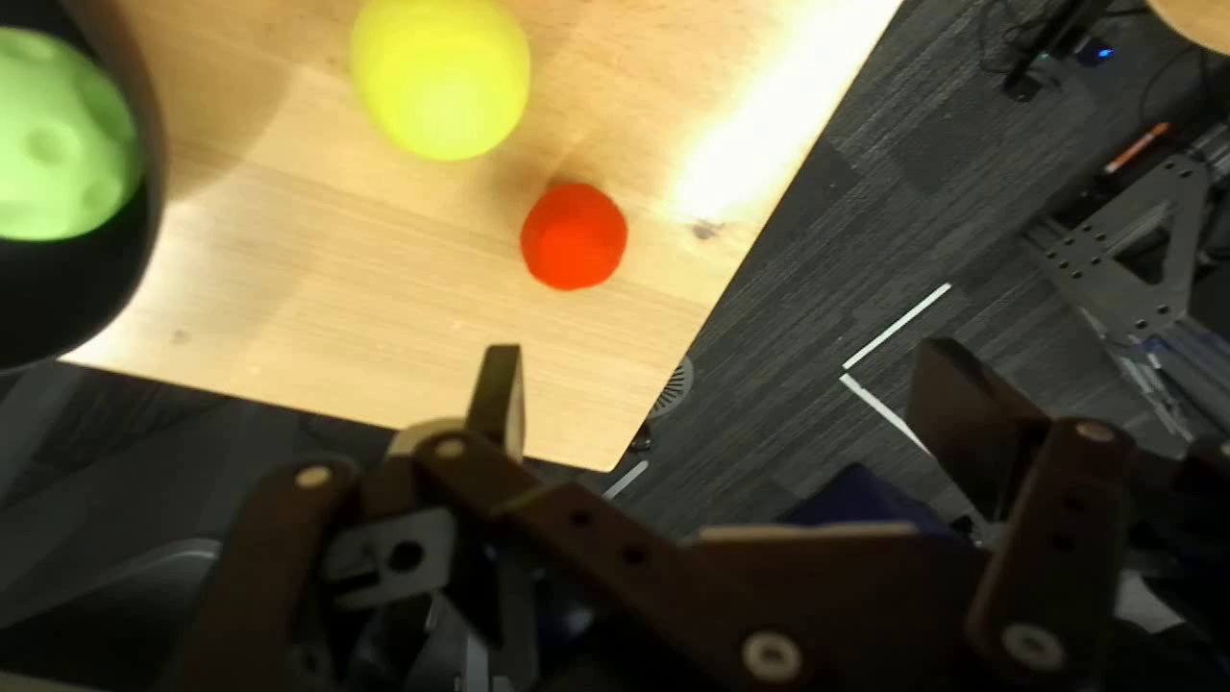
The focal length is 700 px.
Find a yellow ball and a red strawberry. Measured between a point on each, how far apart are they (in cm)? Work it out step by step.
Yellow ball: at (443, 81), depth ≈ 21.7 cm
Red strawberry: at (574, 237), depth ≈ 27.9 cm
Gap across the image ≈ 5.3 cm
Depth gap = 27.9 - 21.7 = 6.2 cm
Total distance = √(gap across the image² + depth gap²) = √(5.3² + 6.2²) = 8.2 cm
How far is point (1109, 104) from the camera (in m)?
1.33
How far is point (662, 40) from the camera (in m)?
0.28
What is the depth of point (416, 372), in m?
0.35
